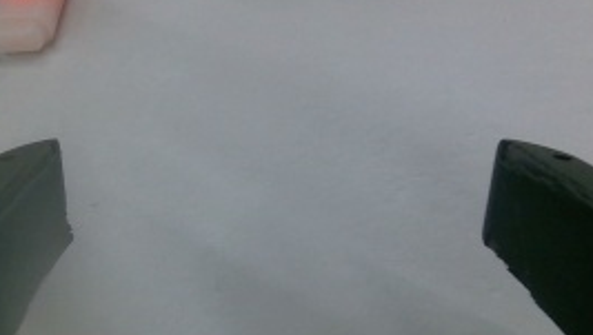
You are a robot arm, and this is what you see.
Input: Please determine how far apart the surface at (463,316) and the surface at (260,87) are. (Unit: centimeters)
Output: 9.1
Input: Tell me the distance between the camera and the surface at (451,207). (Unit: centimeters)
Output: 14.5
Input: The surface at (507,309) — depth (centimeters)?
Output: 13.0
